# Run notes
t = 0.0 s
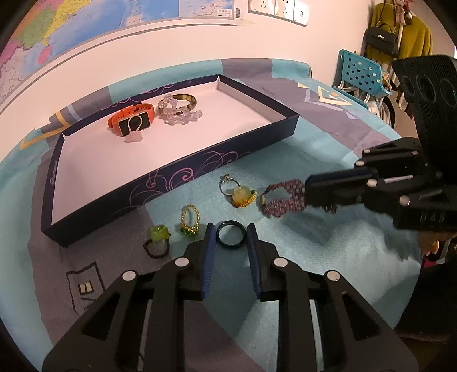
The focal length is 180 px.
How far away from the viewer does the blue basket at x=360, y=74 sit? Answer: 52.4 cm
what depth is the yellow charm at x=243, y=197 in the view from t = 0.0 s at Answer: 14.1 cm
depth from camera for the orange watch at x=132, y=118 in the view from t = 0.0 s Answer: 18.6 cm
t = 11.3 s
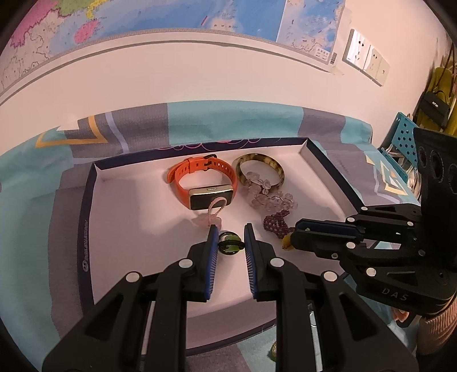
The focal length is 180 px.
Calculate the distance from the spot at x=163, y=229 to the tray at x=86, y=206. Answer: 8.0 cm
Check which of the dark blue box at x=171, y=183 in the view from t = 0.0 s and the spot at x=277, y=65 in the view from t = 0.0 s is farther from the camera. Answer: the spot at x=277, y=65 in the view from t = 0.0 s
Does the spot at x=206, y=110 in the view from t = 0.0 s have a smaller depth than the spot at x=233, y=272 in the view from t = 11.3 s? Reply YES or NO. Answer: NO
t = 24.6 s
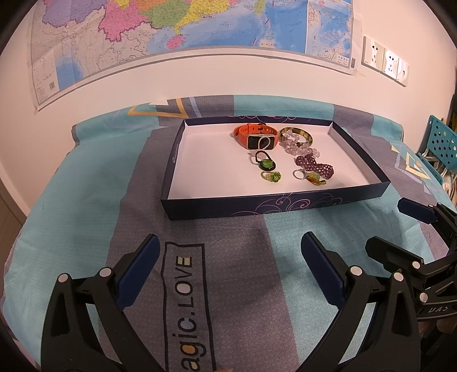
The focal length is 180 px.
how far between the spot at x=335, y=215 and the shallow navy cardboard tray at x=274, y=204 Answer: 8.0 cm
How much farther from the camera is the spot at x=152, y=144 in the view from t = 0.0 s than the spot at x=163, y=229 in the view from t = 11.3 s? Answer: 3.8 cm
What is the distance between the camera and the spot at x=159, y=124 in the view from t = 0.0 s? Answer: 21.4 cm
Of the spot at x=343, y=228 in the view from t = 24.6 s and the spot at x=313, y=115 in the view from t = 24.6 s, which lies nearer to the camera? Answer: the spot at x=343, y=228 in the view from t = 24.6 s
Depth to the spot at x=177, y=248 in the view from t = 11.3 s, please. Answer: 14.0 cm
